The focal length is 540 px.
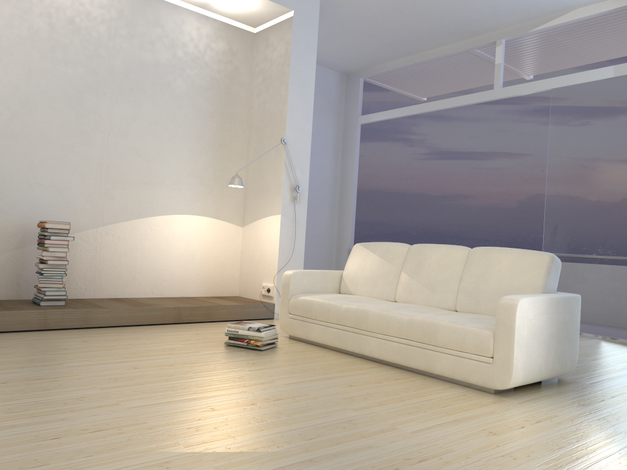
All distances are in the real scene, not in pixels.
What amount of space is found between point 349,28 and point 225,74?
1.92 metres

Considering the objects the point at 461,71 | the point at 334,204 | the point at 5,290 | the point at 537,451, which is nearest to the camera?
the point at 537,451

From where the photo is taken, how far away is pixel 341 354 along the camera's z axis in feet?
13.1

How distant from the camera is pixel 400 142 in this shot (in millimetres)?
11791

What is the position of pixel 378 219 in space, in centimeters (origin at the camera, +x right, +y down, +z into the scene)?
(141, -34, 1182)

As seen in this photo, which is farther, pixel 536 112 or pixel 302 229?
pixel 536 112

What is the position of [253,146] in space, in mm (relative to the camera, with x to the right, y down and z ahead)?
(-671, -994, 6102)

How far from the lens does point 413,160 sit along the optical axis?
38.5 feet

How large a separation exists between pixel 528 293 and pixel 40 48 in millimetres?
4479

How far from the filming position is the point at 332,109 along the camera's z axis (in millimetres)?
8628

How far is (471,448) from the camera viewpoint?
221 cm

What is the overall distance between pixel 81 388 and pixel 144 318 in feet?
6.64

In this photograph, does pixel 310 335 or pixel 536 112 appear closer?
pixel 310 335

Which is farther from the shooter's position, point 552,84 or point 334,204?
point 334,204

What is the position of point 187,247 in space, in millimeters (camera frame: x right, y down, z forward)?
(-1337, 133, 5740)

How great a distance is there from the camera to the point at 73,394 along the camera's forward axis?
261cm

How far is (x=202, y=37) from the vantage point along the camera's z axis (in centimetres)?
580

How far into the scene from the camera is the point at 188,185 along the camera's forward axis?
18.8 ft

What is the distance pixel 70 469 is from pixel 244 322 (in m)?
2.45

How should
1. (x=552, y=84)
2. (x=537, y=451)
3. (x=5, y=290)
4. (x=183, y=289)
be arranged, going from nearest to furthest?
(x=537, y=451) < (x=5, y=290) < (x=183, y=289) < (x=552, y=84)

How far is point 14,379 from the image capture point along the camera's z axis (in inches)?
110

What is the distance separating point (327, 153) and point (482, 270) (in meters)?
5.06

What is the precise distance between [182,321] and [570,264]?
13.6 feet
